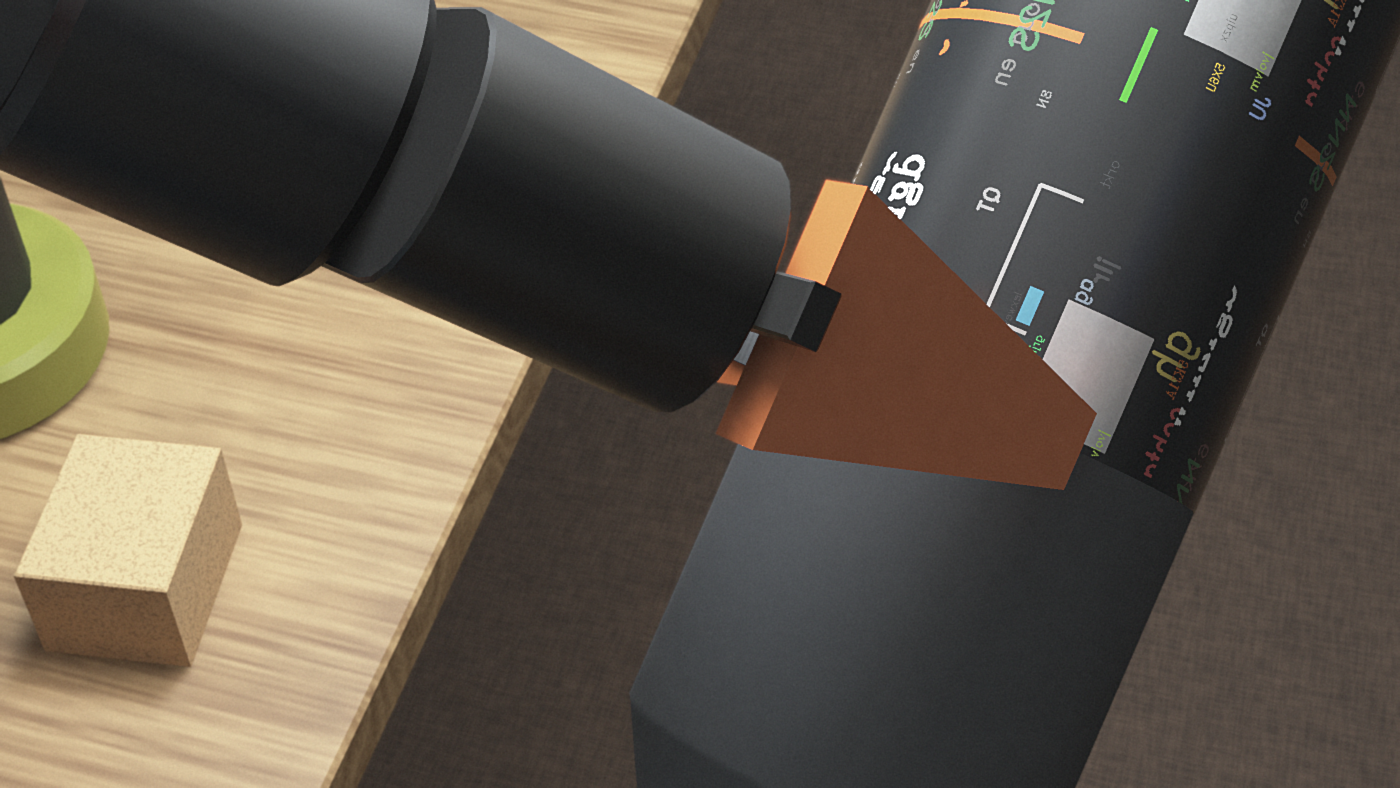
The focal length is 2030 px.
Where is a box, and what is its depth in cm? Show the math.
Pixel: (130, 550)
Opposite edges: (116, 658), (140, 440)
Size in pixels = √((140 − 116)² + (658 − 440)²) = 219 px
Real size ≈ 7.6 cm
Distance = focal length × real size ÷ size in pixels = 2030 × 7.6 ÷ 219 = 70.4 cm
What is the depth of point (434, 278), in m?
0.305
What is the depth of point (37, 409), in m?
0.766
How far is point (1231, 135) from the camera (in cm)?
36.7
